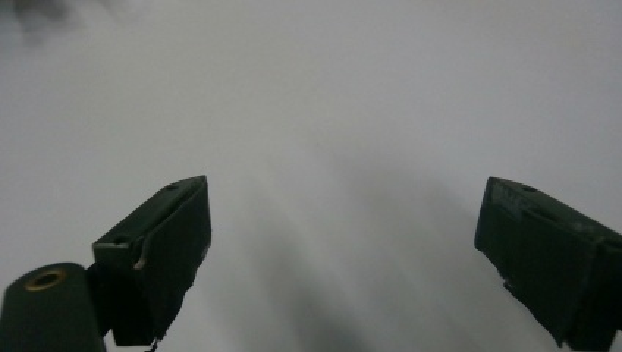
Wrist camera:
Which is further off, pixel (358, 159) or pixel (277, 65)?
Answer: pixel (277, 65)
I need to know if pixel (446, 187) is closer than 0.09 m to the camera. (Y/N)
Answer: N
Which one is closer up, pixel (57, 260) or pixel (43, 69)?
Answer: pixel (57, 260)
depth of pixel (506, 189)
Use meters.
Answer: 0.082
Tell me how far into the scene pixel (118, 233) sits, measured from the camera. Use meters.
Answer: 0.063
